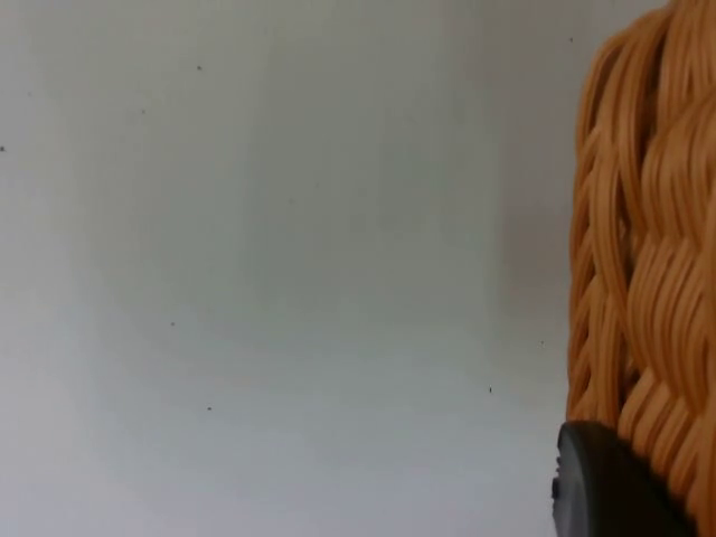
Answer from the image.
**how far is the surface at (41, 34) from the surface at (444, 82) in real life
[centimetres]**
Best guess: 12.5 cm.

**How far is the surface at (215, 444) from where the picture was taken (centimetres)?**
About 22.9 cm from the camera.

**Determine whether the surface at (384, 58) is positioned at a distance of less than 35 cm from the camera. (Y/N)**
Y

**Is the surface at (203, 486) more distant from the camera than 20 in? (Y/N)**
N

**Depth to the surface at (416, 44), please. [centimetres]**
It's 23.0 cm away.

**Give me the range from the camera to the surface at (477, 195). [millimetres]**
About 251 mm from the camera.

